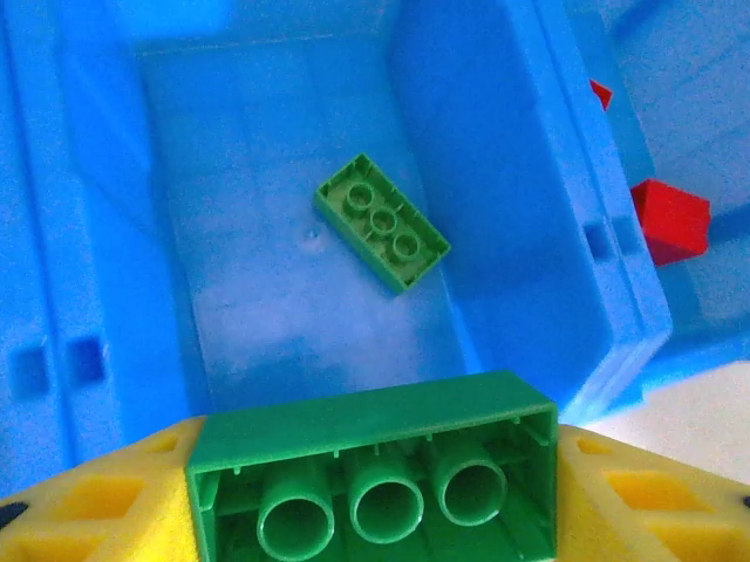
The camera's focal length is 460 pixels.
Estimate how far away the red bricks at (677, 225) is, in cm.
24.8
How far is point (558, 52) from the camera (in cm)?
14.8
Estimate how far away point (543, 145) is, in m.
0.146
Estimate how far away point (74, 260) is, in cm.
10.9
